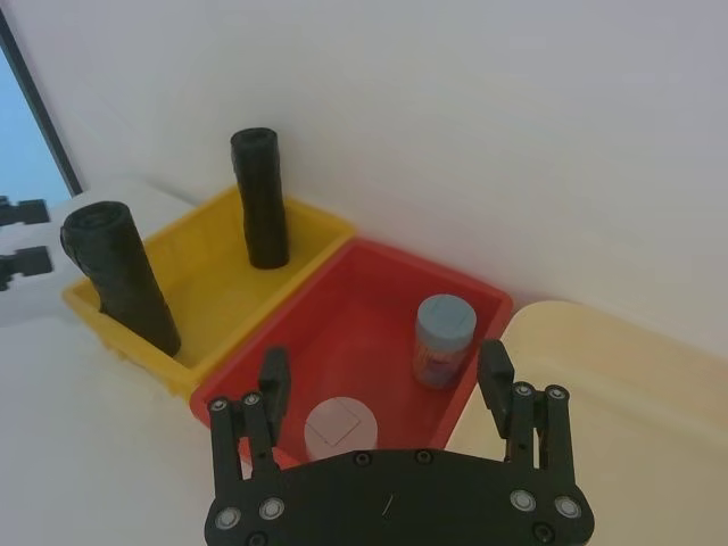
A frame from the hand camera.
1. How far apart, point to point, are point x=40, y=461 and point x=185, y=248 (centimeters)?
approx. 23.5 centimeters
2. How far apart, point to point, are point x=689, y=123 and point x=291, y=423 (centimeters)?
approx. 37.0 centimeters
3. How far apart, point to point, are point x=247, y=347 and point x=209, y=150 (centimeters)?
approx. 30.3 centimeters
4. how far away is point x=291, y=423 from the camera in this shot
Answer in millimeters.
approx. 386 millimeters
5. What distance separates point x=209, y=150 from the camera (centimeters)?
approx. 55.4 centimeters
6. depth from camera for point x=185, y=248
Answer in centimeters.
approx. 49.6 centimeters
